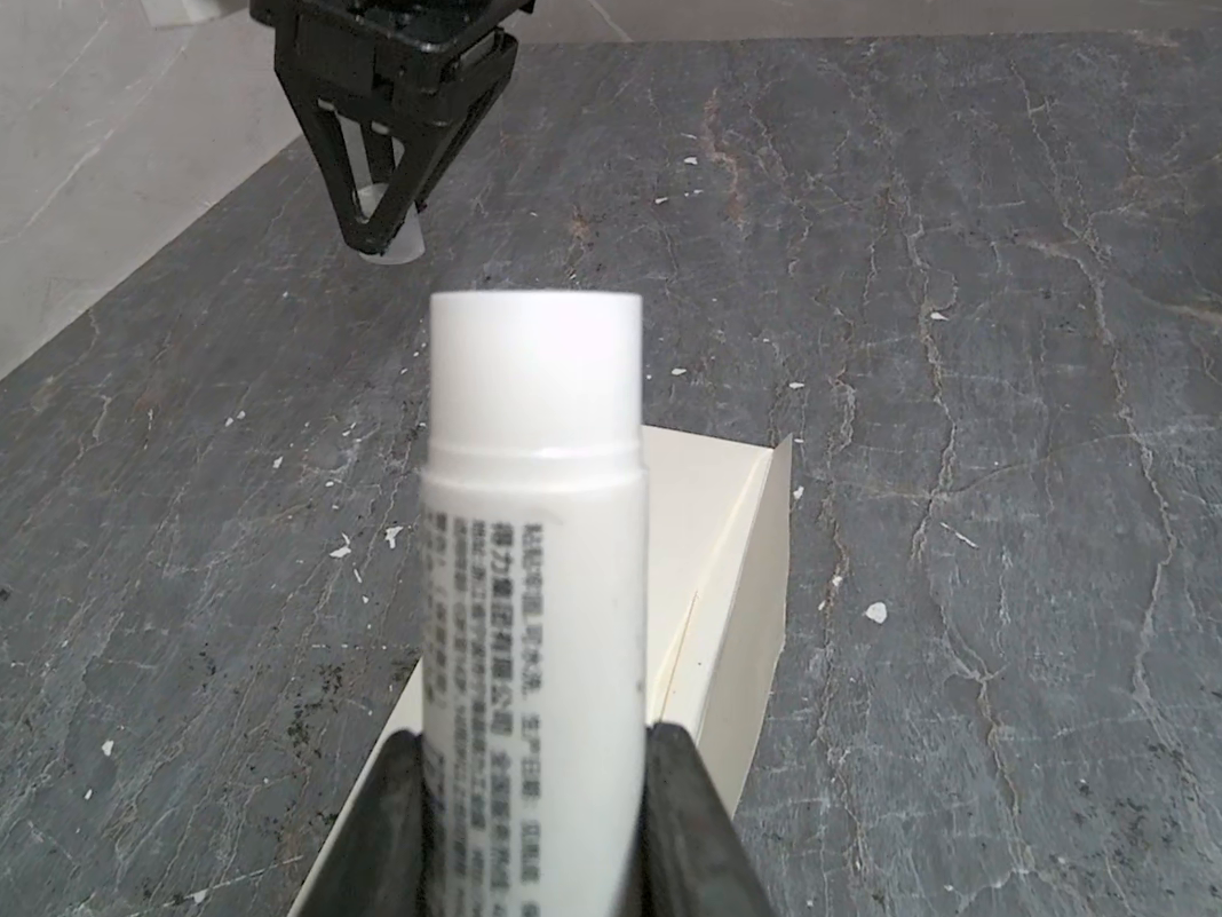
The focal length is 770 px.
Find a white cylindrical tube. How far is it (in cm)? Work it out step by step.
Pixel: (536, 472)
Endpoints: (425, 681), (643, 681)
Apparent span = 643 − 425 = 218 px
Actual span ≈ 2.3 cm
Depth = focal length × actual span / apparent span = 770 × 2.3 / 218 = 8.1 cm
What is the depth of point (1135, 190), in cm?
40.3
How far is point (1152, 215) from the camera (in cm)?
38.7
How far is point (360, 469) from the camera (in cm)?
38.5
